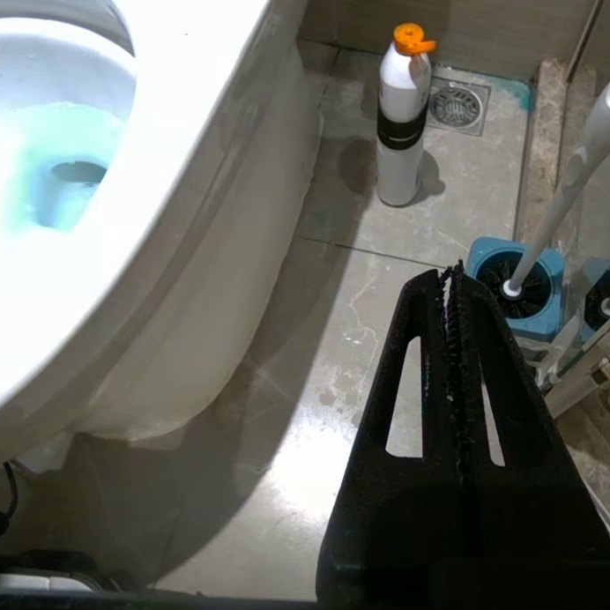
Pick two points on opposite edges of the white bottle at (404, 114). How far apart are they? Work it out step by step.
Physical size ≈ 5.4 cm
Opposite edges: (378, 111), (424, 117)
Apparent size = √((424 - 378)² + (117 - 111)²) = 46 px
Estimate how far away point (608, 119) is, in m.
0.36
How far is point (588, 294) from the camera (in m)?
0.49
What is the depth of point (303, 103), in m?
0.74
